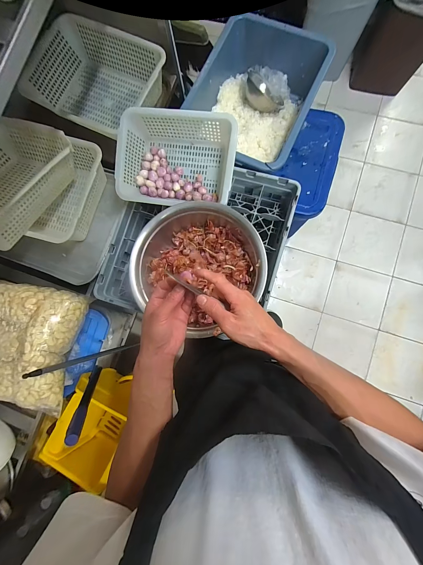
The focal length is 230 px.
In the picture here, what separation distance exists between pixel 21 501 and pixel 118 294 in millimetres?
835

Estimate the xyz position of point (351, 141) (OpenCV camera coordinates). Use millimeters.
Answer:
(835, -841, 1399)

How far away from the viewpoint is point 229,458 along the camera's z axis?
226mm

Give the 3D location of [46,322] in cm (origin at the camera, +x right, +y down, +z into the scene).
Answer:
(-44.5, 10.8, 63.3)

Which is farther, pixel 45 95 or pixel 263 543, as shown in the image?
pixel 45 95

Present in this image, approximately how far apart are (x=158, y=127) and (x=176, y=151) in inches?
3.03

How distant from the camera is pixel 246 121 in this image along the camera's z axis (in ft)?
2.944

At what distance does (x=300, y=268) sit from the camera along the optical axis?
1.350m

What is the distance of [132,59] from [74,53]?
210mm

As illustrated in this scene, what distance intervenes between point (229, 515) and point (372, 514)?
0.098 m

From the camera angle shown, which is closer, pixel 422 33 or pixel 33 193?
pixel 33 193

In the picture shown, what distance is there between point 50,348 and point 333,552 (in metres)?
0.712

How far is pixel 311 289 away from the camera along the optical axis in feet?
4.361

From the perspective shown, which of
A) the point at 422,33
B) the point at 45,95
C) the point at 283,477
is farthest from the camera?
the point at 422,33

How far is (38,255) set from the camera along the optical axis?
738mm

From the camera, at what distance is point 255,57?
0.871 meters

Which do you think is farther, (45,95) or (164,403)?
(45,95)

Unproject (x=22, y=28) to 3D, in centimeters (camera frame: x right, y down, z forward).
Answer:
(-29.3, -39.3, 36.4)

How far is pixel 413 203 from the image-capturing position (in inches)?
52.36

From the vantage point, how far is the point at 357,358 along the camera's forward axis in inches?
50.04

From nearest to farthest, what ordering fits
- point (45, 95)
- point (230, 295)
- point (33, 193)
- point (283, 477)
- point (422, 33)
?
point (283, 477) < point (230, 295) < point (33, 193) < point (45, 95) < point (422, 33)

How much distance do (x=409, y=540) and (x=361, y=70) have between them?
203.5 cm

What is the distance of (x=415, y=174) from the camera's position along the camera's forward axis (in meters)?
1.363
